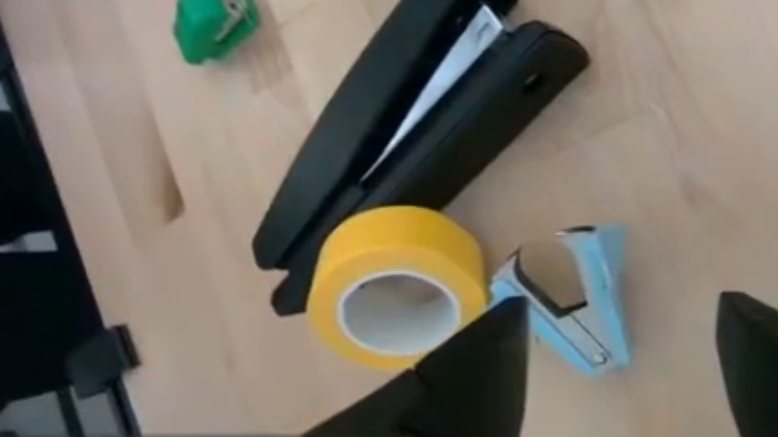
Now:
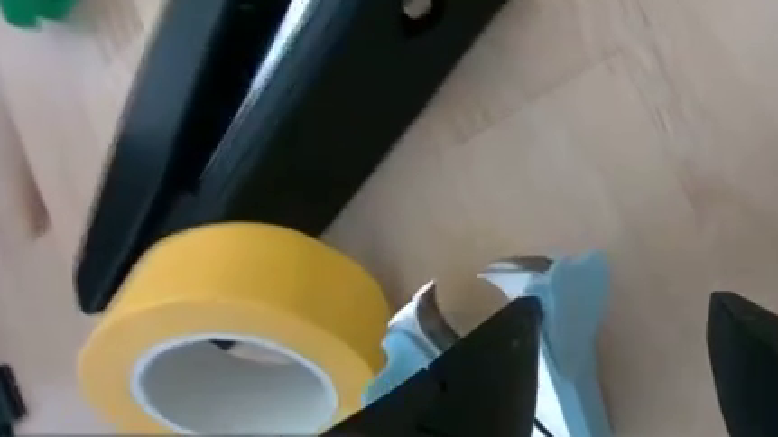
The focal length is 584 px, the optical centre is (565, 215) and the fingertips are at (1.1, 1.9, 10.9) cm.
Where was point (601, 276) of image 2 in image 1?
[627, 237]
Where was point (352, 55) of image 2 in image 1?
[494, 106]
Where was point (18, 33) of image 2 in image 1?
[185, 66]
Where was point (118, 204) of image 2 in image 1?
[297, 195]
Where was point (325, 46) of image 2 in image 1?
[483, 101]
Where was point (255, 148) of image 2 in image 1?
[423, 160]
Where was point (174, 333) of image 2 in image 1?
[369, 271]
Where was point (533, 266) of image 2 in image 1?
[584, 230]
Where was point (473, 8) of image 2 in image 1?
[558, 81]
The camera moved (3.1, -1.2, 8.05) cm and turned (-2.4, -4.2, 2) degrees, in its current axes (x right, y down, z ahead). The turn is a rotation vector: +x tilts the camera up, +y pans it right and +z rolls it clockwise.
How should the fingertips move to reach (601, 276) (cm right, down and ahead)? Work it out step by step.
In image 1: (627, 237)
Lens distortion: small
With the camera's turn undone = (627, 237) rotated by (2.4, 4.2, -2) degrees = (671, 210)
Shift in x = 671 - 601 = 70 px
Pixels from centre = 671 - 565 = 106 px
Depth = (focal length * move right - pixels from centre * move ahead) / shift = (584 * 3.1 - 106 * 8.05) / 70 = (1810.4 - 853.3) / 70 = 957.1 / 70 = 13.7 cm
Right of the camera = (x - centre x) * depth / focal length = (601 - 565) * 13.7 / 584 = 0.8 cm
Down from the camera = (y - centre y) * depth / focal length = (276 - 215) * 13.7 / 584 = 1.4 cm
Offset = (right, down, depth) - fingertips = (0.8, 1.4, 13.7) - (1.1, 1.9, 10.9) = (-0.3, -0.5, 2.8) cm
Between the fingers? no
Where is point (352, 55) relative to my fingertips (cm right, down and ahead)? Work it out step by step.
In image 1: (494, 106)
Lens distortion: small
With the camera's turn undone = (494, 106) rotated by (2.4, 4.2, -2) degrees = (533, 83)
Shift in x = 533 - 352 = 181 px
Pixels from centre = 533 - 565 = -32 px
Depth = (focal length * move right - pixels from centre * move ahead) / shift = (584 * 3.1 - (-32) * 8.05) / 181 = (1810.4 - (-257.6)) / 181 = 2068 / 181 = 11.4 cm
Right of the camera = (x - centre x) * depth / focal length = (352 - 565) * 11.4 / 584 = -4.2 cm
Down from the camera = (y - centre y) * depth / focal length = (55 - 215) * 11.4 / 584 = -3.1 cm
Offset = (right, down, depth) - fingertips = (-4.2, -3.1, 11.4) - (1.1, 1.9, 10.9) = (-5.3, -5.0, 0.5) cm
Between the fingers? no
